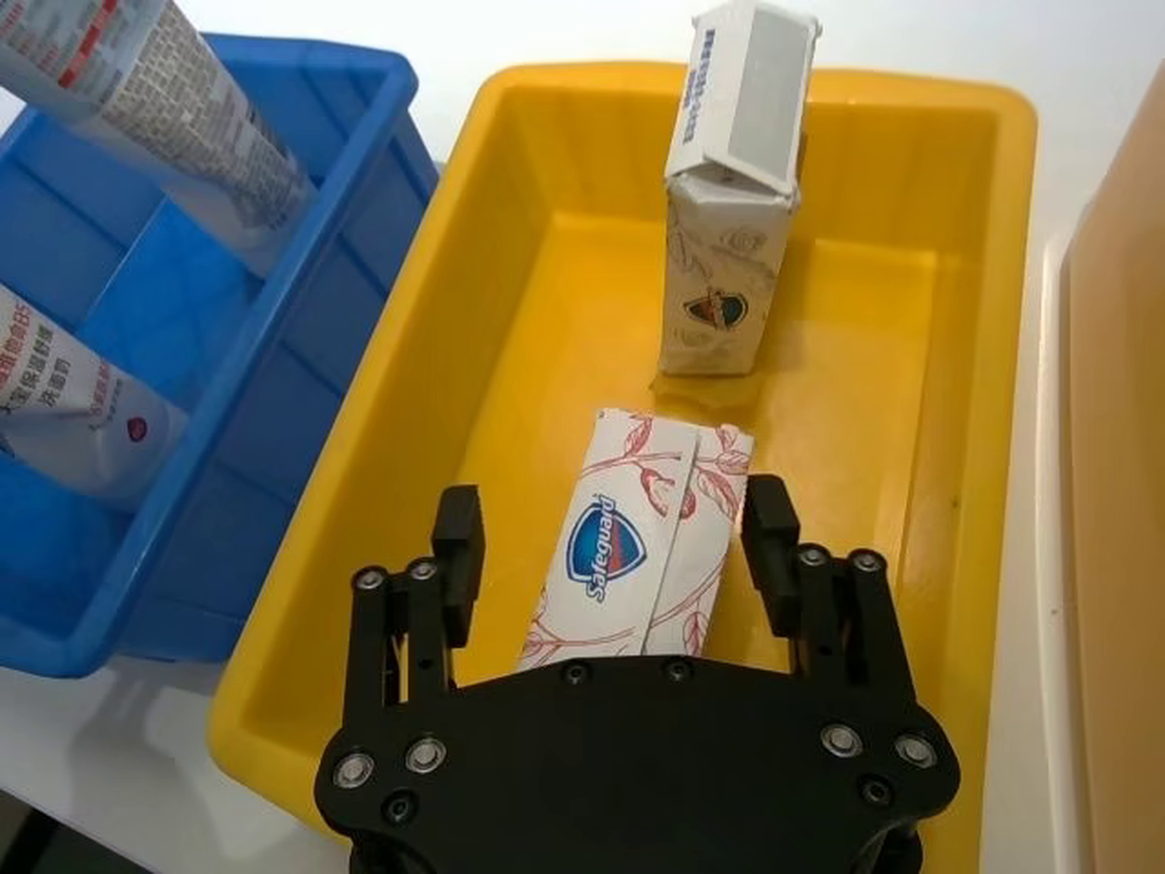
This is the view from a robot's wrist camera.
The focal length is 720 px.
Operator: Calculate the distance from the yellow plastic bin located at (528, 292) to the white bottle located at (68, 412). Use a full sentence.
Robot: Going straight from the yellow plastic bin located at (528, 292) to the white bottle located at (68, 412) covers 16.9 cm.
